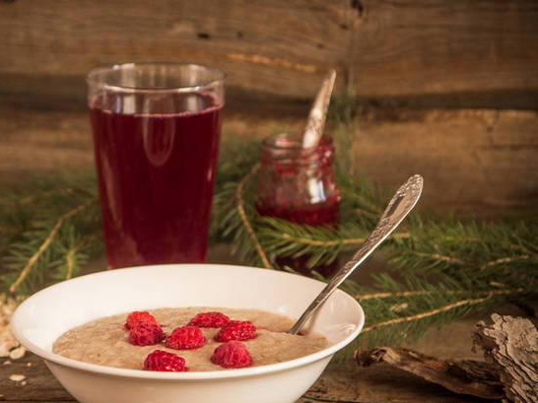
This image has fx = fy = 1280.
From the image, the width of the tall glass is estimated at 79 millimeters.
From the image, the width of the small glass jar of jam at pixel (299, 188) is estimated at 53 millimeters.
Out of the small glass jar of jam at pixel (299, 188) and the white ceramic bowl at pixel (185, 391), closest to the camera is the white ceramic bowl.
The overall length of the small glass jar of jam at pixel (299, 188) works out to 93 millimeters.
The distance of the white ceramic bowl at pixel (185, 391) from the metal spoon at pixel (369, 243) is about 151 millimeters.
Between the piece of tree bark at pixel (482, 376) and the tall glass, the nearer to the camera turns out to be the piece of tree bark.
